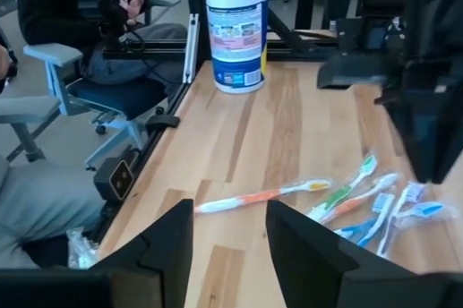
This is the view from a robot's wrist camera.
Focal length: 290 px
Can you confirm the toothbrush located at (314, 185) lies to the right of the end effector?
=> Yes.
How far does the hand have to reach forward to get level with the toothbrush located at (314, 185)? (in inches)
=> About 10.2 inches.
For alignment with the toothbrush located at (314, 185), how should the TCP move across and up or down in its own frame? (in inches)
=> Right 5.5 inches, then down 4.4 inches.
